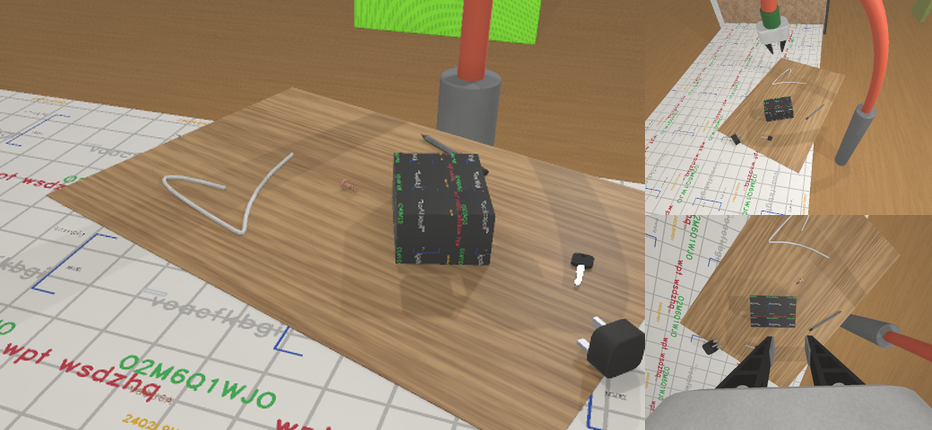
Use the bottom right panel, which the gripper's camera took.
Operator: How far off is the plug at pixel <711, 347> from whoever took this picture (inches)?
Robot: 16.0 in.
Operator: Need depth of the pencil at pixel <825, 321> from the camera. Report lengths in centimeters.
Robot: 43.8 cm.
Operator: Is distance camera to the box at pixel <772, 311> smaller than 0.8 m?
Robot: Yes.
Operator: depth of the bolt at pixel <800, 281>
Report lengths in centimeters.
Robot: 40.8 cm.
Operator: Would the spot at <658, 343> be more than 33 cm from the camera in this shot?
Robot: Yes.
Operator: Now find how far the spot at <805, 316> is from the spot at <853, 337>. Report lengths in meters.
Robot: 0.860 m.
